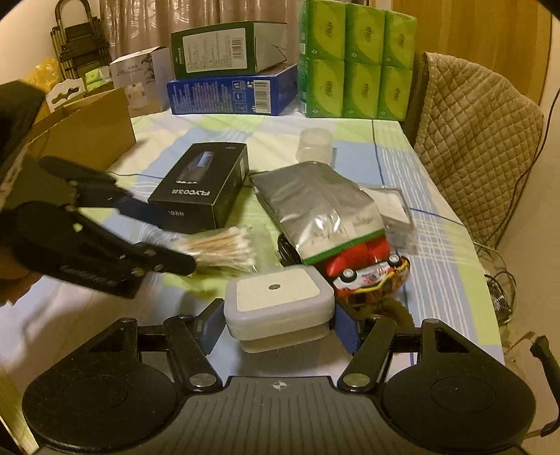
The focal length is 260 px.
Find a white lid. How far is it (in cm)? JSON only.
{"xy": [290, 299], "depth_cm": 11.9}
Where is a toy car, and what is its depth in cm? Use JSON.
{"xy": [380, 278], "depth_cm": 18.2}
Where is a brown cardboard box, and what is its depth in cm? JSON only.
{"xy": [90, 131], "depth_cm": 32.2}
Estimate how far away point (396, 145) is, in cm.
42.0
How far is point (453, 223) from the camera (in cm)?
28.4
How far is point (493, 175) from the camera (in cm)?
53.6
